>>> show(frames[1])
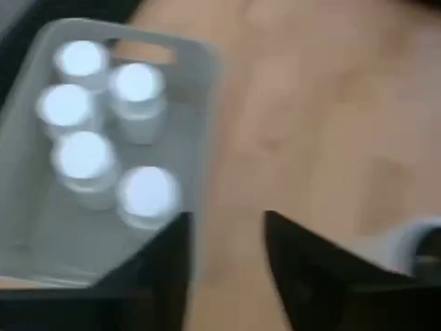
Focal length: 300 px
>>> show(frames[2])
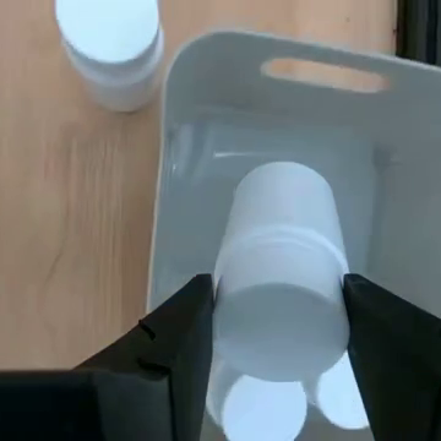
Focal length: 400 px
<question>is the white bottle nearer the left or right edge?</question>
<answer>left</answer>
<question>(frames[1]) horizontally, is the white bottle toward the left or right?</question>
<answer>left</answer>
